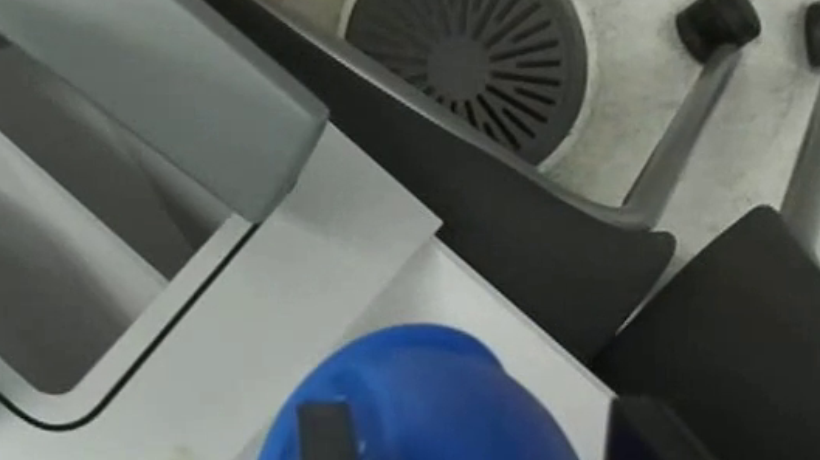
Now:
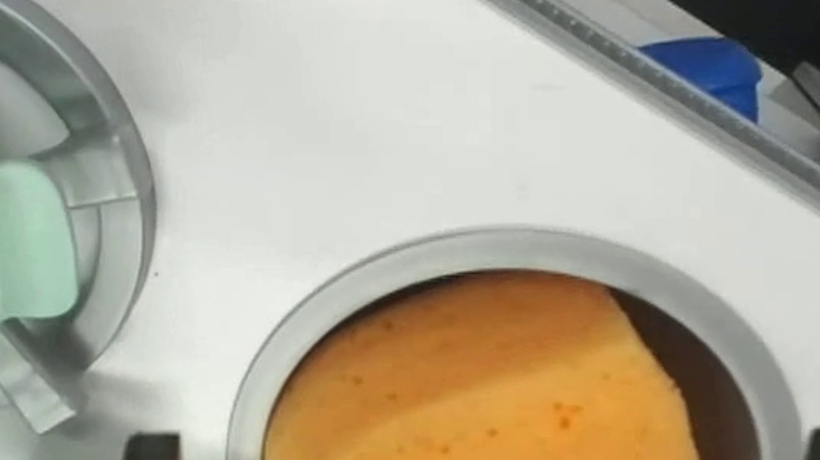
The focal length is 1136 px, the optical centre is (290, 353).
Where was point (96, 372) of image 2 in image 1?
out of view
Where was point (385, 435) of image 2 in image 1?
out of view
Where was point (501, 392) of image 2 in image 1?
out of view
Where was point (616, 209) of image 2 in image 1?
out of view
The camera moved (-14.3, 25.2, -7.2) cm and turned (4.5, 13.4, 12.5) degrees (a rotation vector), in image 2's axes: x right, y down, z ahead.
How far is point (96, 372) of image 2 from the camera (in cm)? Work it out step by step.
Same point in image 1: out of view, so can't triangulate
Depth ≈ 34.2 cm
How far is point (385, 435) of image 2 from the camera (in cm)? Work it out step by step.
Same point in image 1: out of view, so can't triangulate
Depth ≈ 30.4 cm
